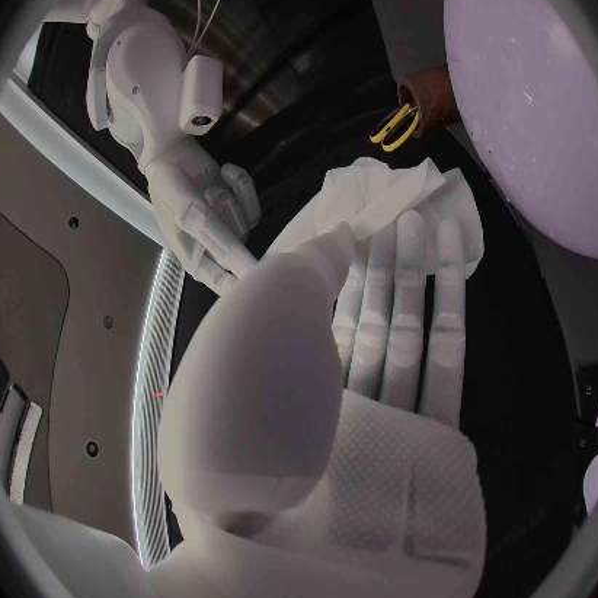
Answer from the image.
Could you work out the distance between the surface at <469, 173> and the surface at <333, 136> (cm)? Return JSON.
Answer: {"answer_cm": 75.0}
The surface at <143, 296> nearer to the lens than the surface at <178, 312>? Return JSON.
Answer: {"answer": true}
What distance separates the surface at <153, 342> from the surface at <178, 312> (cm)? Return JSON.
Answer: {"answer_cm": 26.3}
Estimate how far from the lens the surface at <262, 157> is. Answer in cm. Return JSON.
Answer: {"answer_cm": 110.0}
